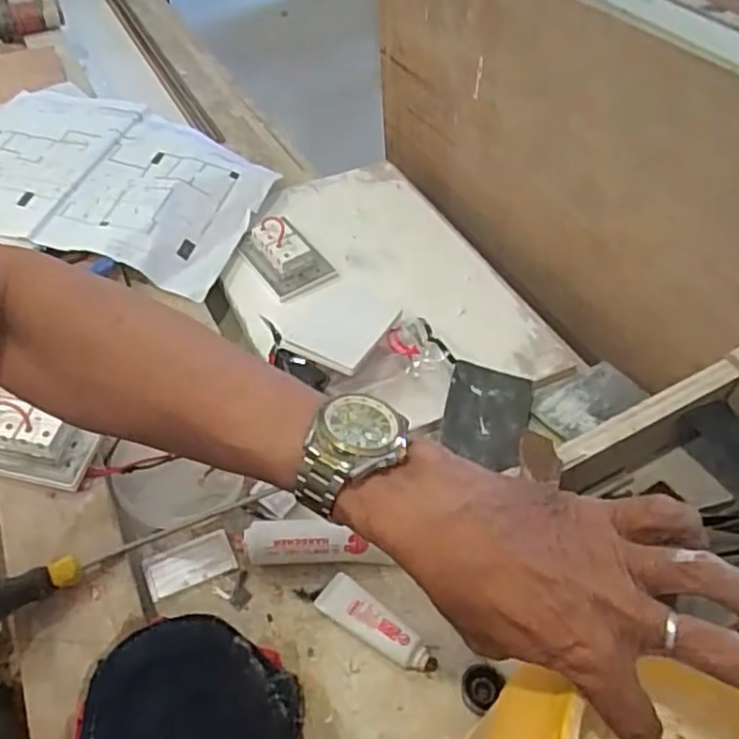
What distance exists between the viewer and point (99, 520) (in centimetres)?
57.3

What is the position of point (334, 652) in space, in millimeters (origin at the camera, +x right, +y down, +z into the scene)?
(-31, 228, 565)

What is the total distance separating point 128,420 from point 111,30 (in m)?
1.236

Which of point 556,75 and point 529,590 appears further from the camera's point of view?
point 556,75

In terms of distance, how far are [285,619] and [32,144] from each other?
2.231 feet

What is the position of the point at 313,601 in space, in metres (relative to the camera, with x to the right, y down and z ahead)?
(-0.049, 0.194, 0.583)

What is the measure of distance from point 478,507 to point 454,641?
29.4 cm

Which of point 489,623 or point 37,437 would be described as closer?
point 489,623

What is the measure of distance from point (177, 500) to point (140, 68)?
92.3cm

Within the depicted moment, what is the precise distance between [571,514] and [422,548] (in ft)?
0.259

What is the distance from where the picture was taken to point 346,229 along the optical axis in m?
0.849

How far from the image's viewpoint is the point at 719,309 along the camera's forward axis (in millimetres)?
715

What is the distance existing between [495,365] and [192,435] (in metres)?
0.440

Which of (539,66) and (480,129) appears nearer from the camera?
(539,66)

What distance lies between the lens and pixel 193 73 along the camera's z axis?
1236 mm

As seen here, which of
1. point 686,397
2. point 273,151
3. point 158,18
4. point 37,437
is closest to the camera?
point 37,437

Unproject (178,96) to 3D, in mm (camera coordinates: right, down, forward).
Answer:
(-340, -487, 1160)

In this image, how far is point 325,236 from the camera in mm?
830

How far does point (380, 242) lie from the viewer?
84.5cm

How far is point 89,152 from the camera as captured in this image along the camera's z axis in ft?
2.740

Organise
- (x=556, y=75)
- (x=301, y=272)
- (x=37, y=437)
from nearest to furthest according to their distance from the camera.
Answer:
(x=37, y=437) → (x=556, y=75) → (x=301, y=272)

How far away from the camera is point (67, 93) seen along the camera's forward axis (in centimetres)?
93.5

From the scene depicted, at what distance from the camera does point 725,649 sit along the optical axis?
1.005 ft
